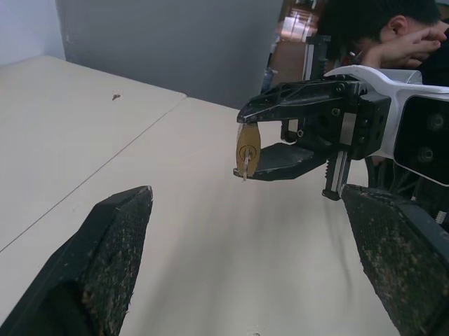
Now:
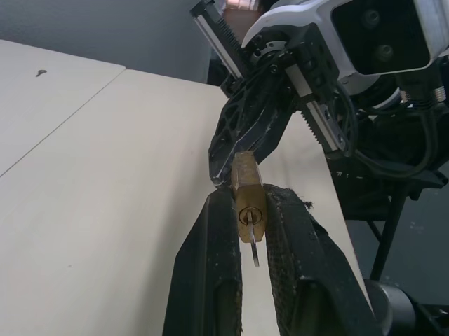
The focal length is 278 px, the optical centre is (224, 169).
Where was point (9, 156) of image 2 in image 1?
[87, 170]
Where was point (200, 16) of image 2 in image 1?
moved
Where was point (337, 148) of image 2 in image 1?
moved
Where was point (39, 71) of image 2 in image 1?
[114, 96]
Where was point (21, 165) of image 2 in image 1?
[95, 179]
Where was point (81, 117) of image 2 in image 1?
[146, 139]
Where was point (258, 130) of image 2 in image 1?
moved
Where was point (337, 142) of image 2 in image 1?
moved
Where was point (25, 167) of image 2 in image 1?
[98, 181]
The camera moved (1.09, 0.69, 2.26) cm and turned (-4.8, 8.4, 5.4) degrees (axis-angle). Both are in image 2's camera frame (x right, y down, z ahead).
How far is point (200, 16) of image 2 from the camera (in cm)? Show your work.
Match in image 1: it moved, so can't triangulate
Depth by eye ≈ 14.2 cm
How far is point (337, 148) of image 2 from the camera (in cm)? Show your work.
Match in image 1: it moved, so can't triangulate
Depth by eye ≈ 15.4 cm
